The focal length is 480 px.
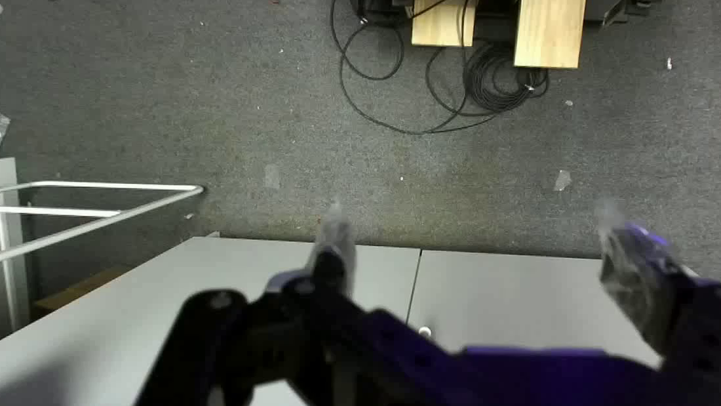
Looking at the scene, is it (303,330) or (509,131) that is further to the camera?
(509,131)

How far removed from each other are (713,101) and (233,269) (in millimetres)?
1237

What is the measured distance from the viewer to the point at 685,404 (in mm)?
71

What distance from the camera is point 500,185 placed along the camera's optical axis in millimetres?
1300

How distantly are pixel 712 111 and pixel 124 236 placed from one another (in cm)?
168.5

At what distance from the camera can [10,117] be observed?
1.52 m

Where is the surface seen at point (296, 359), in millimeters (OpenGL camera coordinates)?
(-15, -38, -118)

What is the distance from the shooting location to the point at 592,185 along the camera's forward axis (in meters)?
1.26

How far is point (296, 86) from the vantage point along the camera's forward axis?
1348 millimetres

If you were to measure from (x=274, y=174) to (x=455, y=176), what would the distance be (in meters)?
0.52

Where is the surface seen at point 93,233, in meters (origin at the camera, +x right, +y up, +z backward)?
(-0.832, -0.094, -1.532)

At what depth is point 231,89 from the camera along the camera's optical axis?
1.38 meters

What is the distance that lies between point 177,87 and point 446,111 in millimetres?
775

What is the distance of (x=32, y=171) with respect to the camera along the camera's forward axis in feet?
5.06

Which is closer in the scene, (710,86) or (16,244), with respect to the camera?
(710,86)

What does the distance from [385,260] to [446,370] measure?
3.544 feet

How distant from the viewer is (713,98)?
3.838ft

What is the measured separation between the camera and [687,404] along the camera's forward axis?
7.1 centimetres

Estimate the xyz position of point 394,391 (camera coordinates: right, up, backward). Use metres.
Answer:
(0.006, -0.032, -0.081)

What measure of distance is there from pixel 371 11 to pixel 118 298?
0.91 metres

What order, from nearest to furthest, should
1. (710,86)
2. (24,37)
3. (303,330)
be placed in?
(303,330) < (710,86) < (24,37)

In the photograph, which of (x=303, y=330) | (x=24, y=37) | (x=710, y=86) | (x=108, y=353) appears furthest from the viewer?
(x=24, y=37)

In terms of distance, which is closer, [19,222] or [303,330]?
[303,330]
